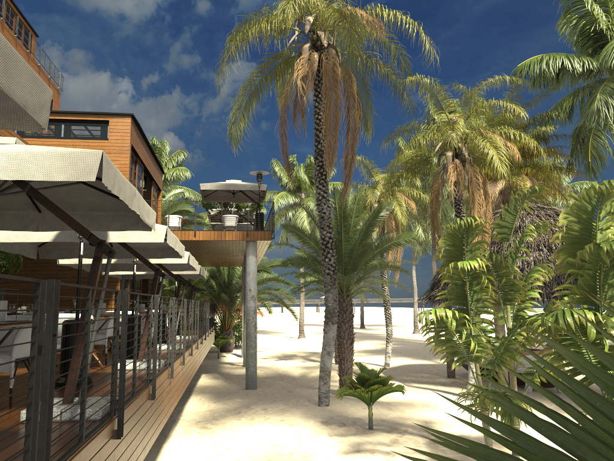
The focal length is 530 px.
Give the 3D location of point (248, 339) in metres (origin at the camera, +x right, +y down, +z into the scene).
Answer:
(-1.92, 3.91, 17.48)

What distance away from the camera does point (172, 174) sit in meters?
40.2

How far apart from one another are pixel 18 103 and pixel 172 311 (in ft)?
19.4

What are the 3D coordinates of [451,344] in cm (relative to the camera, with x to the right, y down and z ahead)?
(226, 194, 831)

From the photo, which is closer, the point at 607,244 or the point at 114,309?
the point at 114,309

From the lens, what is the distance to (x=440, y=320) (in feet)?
26.2

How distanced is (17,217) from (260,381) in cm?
1434

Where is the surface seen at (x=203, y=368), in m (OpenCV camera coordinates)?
(-4.31, 6.16, 22.17)

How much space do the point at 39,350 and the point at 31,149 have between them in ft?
4.79

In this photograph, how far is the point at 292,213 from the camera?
1816 inches

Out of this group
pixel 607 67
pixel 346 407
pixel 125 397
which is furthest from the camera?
pixel 607 67

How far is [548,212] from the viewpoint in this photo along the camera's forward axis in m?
17.7

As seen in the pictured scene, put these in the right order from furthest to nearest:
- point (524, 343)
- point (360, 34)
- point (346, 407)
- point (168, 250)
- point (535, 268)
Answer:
point (346, 407) > point (360, 34) > point (535, 268) > point (168, 250) > point (524, 343)

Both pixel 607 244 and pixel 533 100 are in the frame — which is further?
pixel 533 100

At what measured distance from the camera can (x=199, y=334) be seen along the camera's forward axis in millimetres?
14483

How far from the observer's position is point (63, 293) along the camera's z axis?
641 inches

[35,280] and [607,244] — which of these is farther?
[607,244]

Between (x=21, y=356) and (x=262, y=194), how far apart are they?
16259mm

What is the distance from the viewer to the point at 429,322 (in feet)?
24.2

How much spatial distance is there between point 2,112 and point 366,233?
44.1ft

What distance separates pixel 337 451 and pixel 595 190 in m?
6.34

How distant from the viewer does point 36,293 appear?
102 inches

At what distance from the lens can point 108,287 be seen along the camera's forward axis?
16.5m
